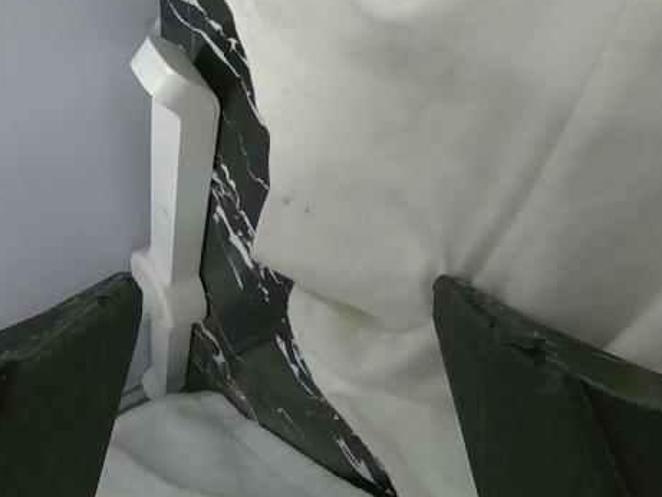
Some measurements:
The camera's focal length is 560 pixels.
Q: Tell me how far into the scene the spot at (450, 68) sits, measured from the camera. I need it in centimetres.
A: 11.9 centimetres
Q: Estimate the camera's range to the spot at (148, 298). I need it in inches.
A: 13.4 inches
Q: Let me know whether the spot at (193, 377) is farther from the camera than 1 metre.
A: no
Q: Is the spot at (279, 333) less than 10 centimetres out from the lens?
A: no
